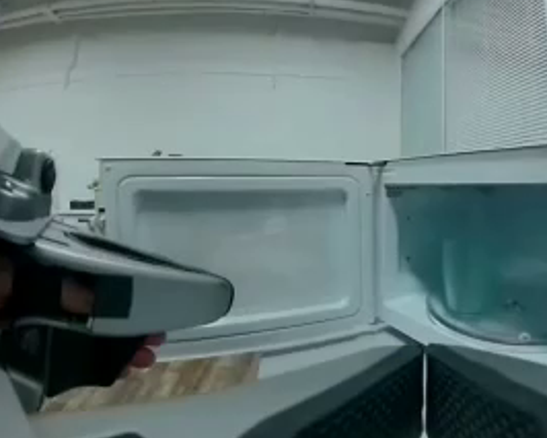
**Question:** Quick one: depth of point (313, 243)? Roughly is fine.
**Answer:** About 42 centimetres.

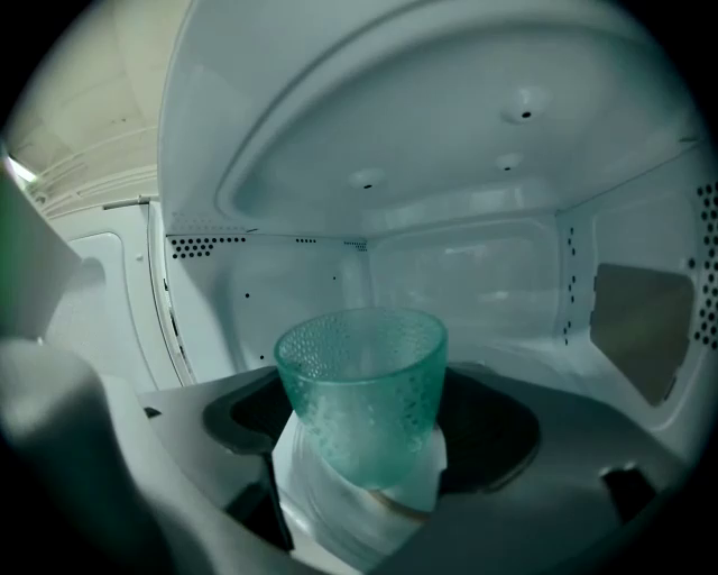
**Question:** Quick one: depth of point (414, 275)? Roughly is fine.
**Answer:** About 25 centimetres.

